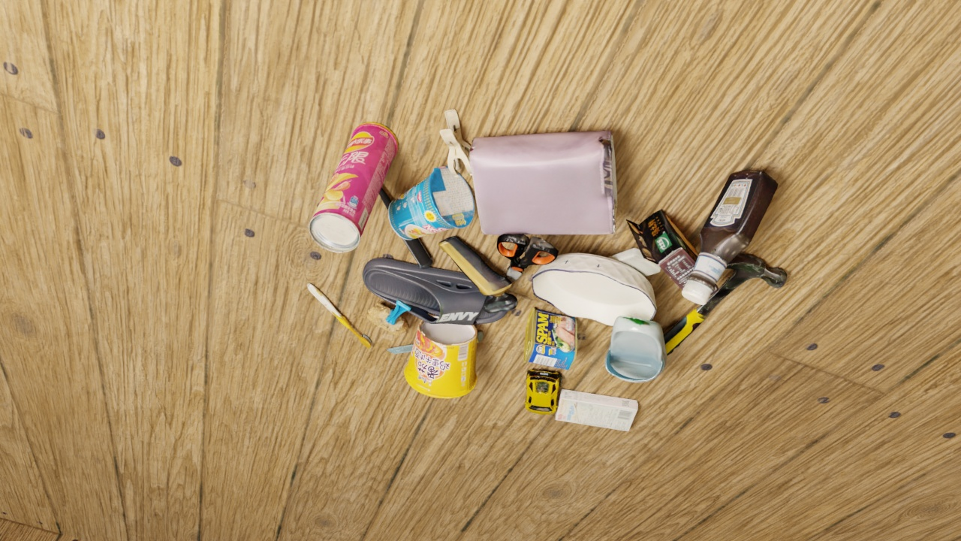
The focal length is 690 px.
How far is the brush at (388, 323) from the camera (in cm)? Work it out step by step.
Edges: (367, 311), (407, 311)
True span across the line of sight ~ 6.9 cm
Span in the image = 407 - 367 = 40 px
Distance from the camera = focal length * true span / span in the image = 690 * 6.9 / 40 = 119.0 cm
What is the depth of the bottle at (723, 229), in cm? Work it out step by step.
Edges: (761, 170), (691, 302)
True span across the line of sight ~ 20.5 cm
Span in the image = sqrt((761 - 691)**2 + (302 - 170)**2) = 149 px
Distance from the camera = focal length * true span / span in the image = 690 * 20.5 / 149 = 94.9 cm
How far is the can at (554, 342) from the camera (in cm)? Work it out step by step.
Edges: (556, 313), (546, 366)
True span across the line of sight ~ 9.7 cm
Span in the image = sqrt((556 - 546)**2 + (366 - 313)**2) = 54 px
Distance from the camera = focal length * true span / span in the image = 690 * 9.7 / 54 = 123.9 cm
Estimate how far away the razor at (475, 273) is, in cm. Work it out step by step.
Edges: (455, 236), (508, 310)
True span across the line of sight ~ 15.3 cm
Span in the image = sqrt((508 - 455)**2 + (310 - 236)**2) = 91 px
Distance from the camera = focal length * true span / span in the image = 690 * 15.3 / 91 = 116.0 cm
